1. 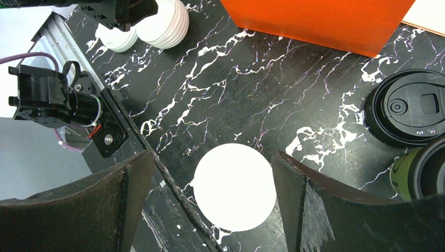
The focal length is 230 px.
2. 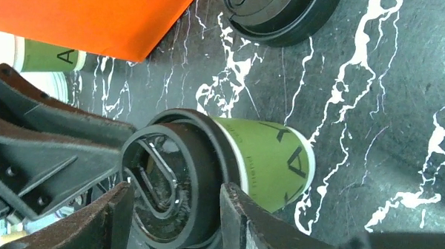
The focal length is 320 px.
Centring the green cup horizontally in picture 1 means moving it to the left.
